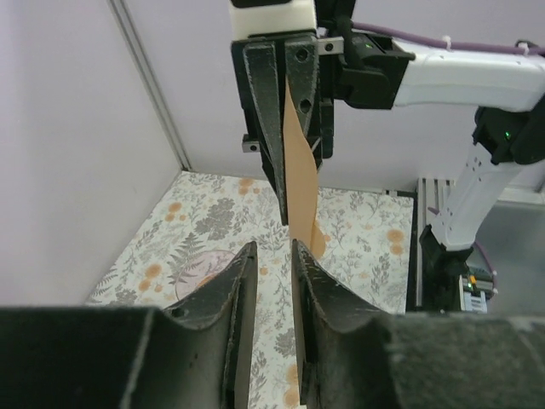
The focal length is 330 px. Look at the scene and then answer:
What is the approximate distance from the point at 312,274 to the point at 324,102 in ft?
0.63

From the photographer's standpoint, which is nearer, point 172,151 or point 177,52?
point 177,52

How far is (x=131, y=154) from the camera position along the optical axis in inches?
35.13

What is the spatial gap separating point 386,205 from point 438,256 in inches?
11.04

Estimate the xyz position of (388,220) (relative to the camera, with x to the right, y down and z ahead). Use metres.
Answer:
(0.278, 0.037, 0.834)

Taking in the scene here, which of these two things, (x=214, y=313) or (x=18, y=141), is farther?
(x=18, y=141)

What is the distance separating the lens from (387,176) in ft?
3.09

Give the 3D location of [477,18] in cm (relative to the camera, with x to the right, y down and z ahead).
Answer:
(37.3, -35.0, 61.7)

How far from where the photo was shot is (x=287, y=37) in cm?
22.2

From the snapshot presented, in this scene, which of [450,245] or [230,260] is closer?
[450,245]

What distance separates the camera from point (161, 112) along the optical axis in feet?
3.18

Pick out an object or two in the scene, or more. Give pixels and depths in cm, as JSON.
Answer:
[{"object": "filter", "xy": [300, 170], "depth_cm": 21.7}]

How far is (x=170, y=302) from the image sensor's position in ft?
2.48

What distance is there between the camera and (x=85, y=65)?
28.65 inches

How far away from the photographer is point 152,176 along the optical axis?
98.6 cm

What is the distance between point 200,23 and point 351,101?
1.979 ft

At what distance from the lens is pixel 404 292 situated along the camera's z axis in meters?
0.70
